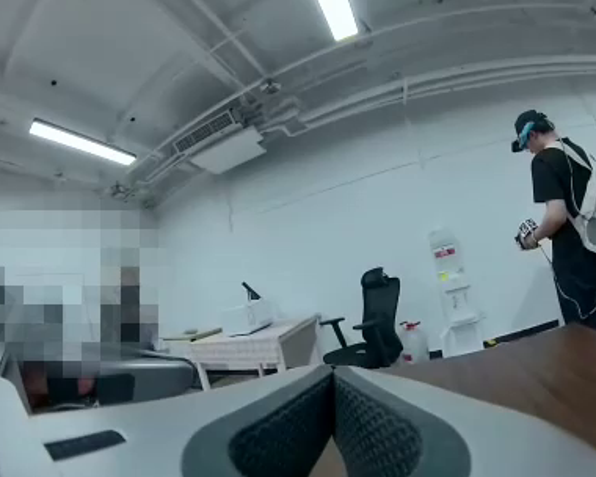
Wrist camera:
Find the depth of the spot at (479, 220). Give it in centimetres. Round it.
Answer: I'd estimate 199cm.
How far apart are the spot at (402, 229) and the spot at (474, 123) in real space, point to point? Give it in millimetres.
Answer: Estimated: 1546mm.
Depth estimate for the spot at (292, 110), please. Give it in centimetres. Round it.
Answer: It's about 244cm away.
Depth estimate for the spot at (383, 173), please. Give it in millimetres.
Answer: Depth: 2528mm.
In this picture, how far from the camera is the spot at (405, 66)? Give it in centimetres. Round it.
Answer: About 236cm.
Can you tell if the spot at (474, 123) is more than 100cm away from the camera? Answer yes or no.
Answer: Yes
